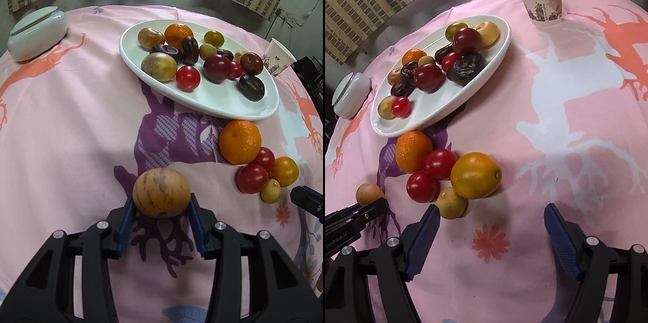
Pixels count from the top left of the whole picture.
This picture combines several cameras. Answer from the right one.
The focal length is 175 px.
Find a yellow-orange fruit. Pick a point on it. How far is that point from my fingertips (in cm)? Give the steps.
Where the fingertips would meet: pixel (494, 210), depth: about 12.9 cm
Yellow-orange fruit: pixel (475, 179), depth: about 12.4 cm
Forward = object depth - fingertip depth = 12.4 - 12.9 = -0.5 cm
Right of the fingertips: about -1.4 cm
Down from the fingertips: about -2.4 cm
Distance = sqrt(forward^2 + right^2 + down^2) = sqrt((-0.5)^2 + (-1.4)^2 + (-2.4)^2) = 2.8 cm
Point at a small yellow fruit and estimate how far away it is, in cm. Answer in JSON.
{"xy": [451, 203], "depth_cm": 13.6}
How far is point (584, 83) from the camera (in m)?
0.14
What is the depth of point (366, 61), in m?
0.80
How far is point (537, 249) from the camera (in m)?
0.12
